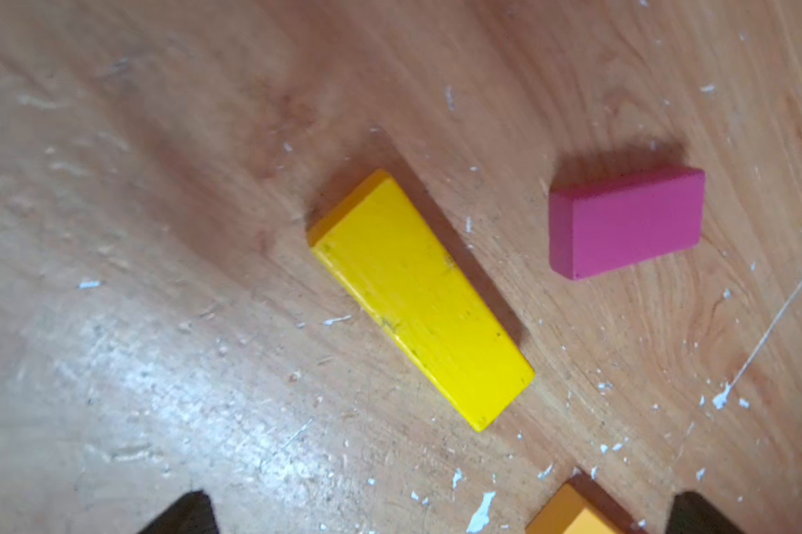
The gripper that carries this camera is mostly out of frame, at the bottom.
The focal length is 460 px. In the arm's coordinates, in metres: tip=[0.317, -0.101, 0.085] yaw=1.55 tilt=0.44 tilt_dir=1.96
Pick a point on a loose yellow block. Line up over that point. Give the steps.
Loose yellow block: at (422, 300)
Where the gripper would land: (355, 354)
Gap right in the image ≈ 0.019 m
Gap up in the image ≈ 0.021 m
Image right, in the arm's axes = (cos(yaw), sin(yaw)) = (cos(1.55), sin(1.55)) = (0.021, 1.000)
Image up, in the arm's axes = (-sin(yaw), cos(yaw)) = (-1.000, 0.021)
Move = gap right * image right + gap up * image up = 0.019 * (0.021, 1.000) + 0.021 * (-1.000, 0.021) = (-0.021, 0.019) m
Goal = tip + move = (0.317, -0.101) + (-0.021, 0.019) = (0.296, -0.082) m
Length of the move = sqrt((-0.021)^2 + 0.019^2) = 0.028 m
Lined up before moving (within 0.02 m)? 0.028 >= 0.02, so no
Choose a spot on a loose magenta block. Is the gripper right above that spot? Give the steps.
Loose magenta block: at (623, 220)
Where the gripper would land: (355, 354)
Gap right in the image ≈ 0.095 m
Gap up in the image ≈ 0.038 m
Image right, in the arm's axes = (cos(yaw), sin(yaw)) = (cos(1.55), sin(1.55)) = (0.021, 1.000)
Image up, in the arm's axes = (-sin(yaw), cos(yaw)) = (-1.000, 0.021)
Move = gap right * image right + gap up * image up = 0.095 * (0.021, 1.000) + 0.038 * (-1.000, 0.021) = (-0.036, 0.096) m
Goal = tip + move = (0.317, -0.101) + (-0.036, 0.096) = (0.281, -0.005) m
Length of the move = sqrt((-0.036)^2 + 0.096^2) = 0.103 m
Lined up (within 0.02 m)? 0.103 >= 0.02, so no
